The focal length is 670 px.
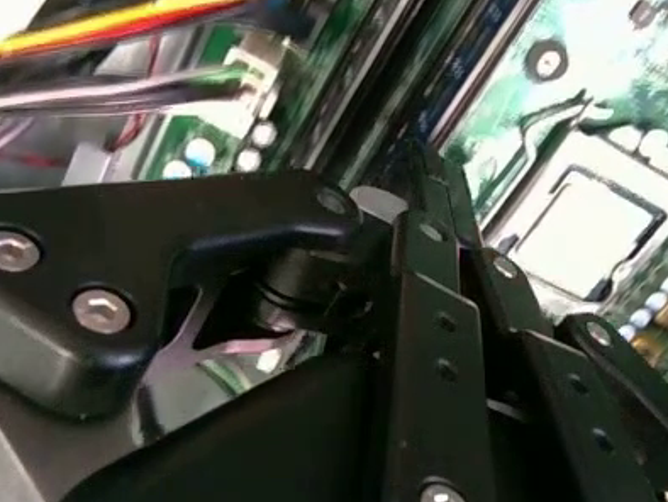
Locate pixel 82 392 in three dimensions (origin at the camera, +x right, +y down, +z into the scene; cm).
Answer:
(-2.6, 1.5, 7.2)

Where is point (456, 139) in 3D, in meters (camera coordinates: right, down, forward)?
(0.034, -0.031, 0.184)

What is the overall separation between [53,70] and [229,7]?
36 mm

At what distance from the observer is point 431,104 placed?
0.172 meters

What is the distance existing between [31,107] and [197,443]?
0.087 m

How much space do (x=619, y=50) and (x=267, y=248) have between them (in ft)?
0.388

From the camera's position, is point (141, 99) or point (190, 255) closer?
point (190, 255)

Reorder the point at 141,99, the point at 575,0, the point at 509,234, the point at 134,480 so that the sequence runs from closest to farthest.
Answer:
the point at 134,480
the point at 141,99
the point at 575,0
the point at 509,234

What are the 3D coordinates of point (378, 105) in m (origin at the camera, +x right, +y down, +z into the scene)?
(0.012, -0.039, 0.178)

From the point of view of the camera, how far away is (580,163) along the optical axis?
18.2 centimetres

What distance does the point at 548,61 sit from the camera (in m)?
0.172

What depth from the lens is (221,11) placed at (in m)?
0.127

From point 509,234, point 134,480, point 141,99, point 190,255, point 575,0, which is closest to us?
point 134,480

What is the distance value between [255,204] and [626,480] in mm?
65

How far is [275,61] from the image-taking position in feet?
0.515

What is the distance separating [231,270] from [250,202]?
1.1cm

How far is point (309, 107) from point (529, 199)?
67 mm

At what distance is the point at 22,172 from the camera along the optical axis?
211 millimetres

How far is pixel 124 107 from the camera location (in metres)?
0.137

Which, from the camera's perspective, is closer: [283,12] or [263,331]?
[263,331]

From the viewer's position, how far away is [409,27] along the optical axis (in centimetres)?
16.7

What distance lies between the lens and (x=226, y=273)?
104 millimetres
